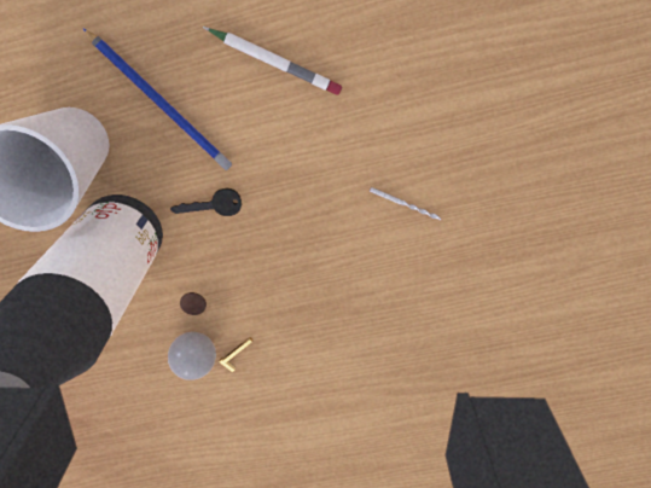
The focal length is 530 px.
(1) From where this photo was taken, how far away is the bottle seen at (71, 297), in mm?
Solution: Roughly 289 mm.
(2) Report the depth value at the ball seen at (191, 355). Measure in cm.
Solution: Roughly 42.9 cm.
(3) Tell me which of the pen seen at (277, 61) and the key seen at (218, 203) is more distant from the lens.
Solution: The key.
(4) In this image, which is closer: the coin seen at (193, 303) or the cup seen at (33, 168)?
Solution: The cup.
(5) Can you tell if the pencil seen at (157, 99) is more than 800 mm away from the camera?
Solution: No.
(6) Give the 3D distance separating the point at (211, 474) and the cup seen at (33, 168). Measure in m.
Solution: Roughly 0.354 m.
